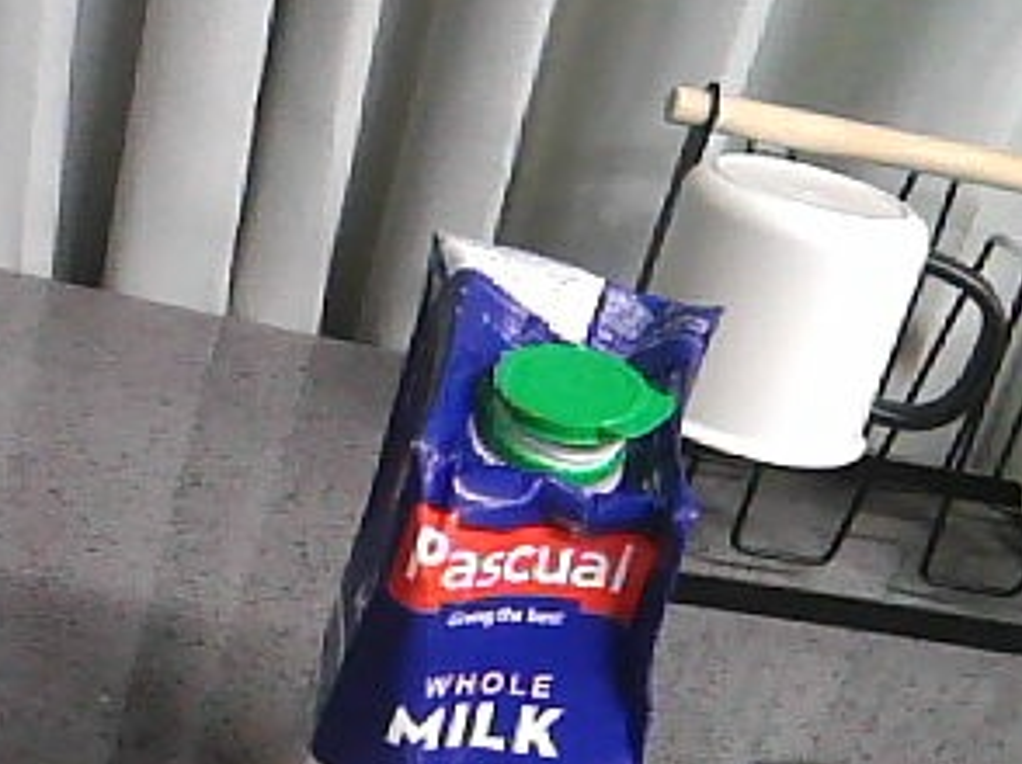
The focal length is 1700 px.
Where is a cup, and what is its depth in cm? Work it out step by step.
Location: (808, 251)
Endpoints: (654, 271), (987, 382)
Size in pixels = √((987 - 654)² + (382 - 271)²) = 351 px
Real size ≈ 12.8 cm
Depth = focal length · real size / size in pixels = 1700 · 12.8 / 351 = 62.0 cm
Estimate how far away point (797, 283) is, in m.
0.58
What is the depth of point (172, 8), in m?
0.72
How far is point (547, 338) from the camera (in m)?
0.35
